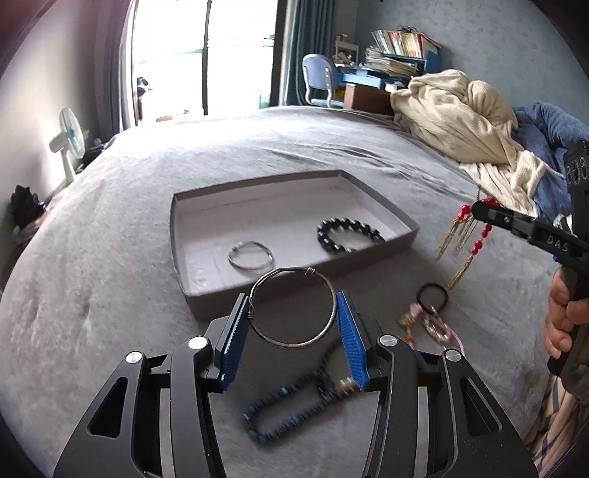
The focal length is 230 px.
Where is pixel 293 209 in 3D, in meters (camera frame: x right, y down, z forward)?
(-0.002, -0.050, 0.337)

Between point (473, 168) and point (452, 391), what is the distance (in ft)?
3.428

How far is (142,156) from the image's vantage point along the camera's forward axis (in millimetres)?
483

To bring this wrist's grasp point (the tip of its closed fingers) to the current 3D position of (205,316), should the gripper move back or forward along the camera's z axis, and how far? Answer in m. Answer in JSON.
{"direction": "forward", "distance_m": 0.050}

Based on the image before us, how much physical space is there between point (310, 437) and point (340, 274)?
165mm

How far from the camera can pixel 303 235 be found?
290mm

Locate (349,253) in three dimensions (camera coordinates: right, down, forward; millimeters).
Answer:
(53, 11, 217)

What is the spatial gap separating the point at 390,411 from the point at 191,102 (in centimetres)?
300.8

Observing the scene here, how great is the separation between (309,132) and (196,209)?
556 millimetres

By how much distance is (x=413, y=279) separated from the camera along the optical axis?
24.7cm

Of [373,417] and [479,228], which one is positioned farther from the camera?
[479,228]

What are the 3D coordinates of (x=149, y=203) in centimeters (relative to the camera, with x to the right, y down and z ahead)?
(-24.2, -6.5, 31.8)

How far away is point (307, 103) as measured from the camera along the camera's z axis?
78.38 inches

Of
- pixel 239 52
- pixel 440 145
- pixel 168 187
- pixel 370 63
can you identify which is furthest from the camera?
pixel 239 52

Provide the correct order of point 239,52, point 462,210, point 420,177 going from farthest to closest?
point 239,52 > point 420,177 > point 462,210

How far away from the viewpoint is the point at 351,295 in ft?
0.730

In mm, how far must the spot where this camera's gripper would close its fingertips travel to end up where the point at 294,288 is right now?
85

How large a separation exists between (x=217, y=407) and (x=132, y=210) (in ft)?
1.058

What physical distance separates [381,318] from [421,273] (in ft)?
0.326

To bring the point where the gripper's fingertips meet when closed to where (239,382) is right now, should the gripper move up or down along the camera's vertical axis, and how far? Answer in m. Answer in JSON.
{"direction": "down", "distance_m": 0.070}

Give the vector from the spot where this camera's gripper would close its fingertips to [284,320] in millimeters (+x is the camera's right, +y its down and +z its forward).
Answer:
(-9, 34, 62)

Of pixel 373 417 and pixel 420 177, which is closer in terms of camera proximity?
pixel 373 417

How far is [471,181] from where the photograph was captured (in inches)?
25.60

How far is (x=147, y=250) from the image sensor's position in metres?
0.239

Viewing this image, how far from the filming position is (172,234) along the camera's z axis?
0.220 metres

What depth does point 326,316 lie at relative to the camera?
0.201 m

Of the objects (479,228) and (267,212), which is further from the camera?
(479,228)
